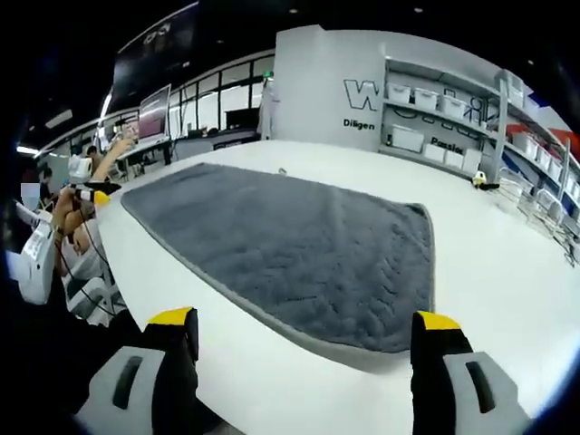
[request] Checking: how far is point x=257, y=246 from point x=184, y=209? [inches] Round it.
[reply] 7
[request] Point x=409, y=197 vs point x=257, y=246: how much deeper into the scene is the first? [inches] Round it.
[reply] 7
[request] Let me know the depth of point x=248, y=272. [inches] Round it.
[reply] 7
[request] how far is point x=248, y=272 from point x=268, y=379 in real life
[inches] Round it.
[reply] 4
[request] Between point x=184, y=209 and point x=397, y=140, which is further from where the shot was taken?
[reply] point x=397, y=140
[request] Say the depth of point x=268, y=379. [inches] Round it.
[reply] 4
